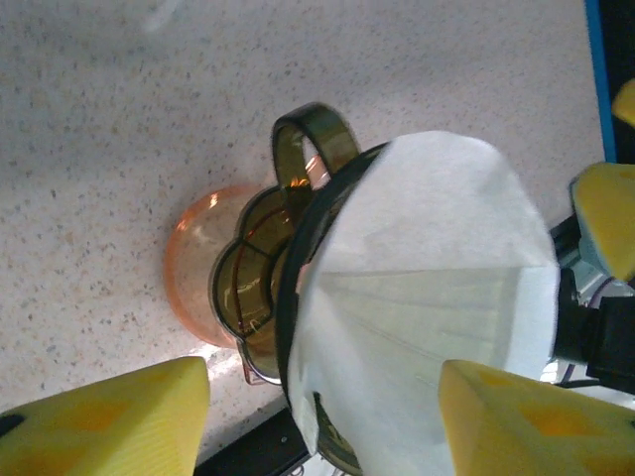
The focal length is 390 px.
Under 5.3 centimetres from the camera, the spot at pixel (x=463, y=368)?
Nope.
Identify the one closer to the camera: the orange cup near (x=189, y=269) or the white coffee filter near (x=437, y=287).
white coffee filter
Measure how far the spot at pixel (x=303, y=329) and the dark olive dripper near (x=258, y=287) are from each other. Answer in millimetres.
77
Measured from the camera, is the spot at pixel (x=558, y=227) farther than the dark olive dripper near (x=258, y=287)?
Yep.
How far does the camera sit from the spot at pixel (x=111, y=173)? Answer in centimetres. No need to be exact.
22
